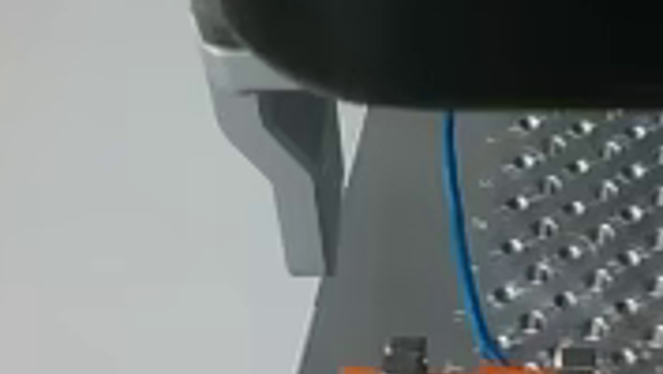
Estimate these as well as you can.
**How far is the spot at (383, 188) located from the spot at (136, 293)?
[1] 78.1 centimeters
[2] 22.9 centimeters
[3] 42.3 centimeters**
[1]

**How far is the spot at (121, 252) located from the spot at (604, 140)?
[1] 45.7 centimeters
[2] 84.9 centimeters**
[2]

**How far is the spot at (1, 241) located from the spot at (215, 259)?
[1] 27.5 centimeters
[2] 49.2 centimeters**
[1]

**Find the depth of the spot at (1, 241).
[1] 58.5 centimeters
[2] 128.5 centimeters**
[2]

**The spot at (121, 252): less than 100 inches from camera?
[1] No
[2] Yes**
[2]

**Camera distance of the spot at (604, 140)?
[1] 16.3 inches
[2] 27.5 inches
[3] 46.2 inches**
[1]

